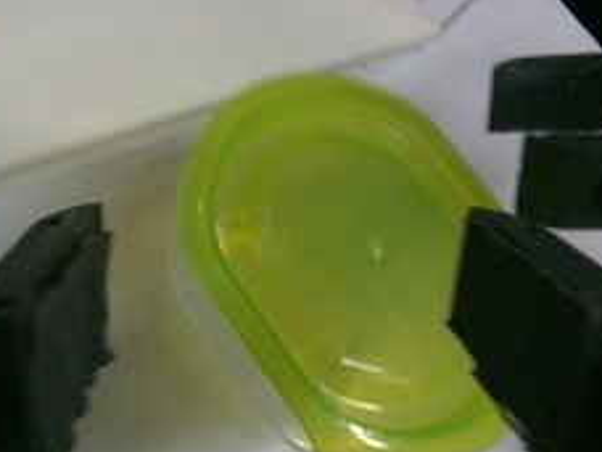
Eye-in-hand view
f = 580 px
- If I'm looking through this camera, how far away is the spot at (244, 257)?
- That's 12.8 centimeters.
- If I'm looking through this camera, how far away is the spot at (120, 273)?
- That's 17.2 centimeters.
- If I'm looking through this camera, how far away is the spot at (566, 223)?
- That's 14.1 centimeters.
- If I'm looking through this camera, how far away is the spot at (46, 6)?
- That's 18.4 centimeters.
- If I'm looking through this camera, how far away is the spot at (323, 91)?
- That's 16.0 centimeters.
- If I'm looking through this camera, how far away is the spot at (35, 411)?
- That's 6.6 centimeters.
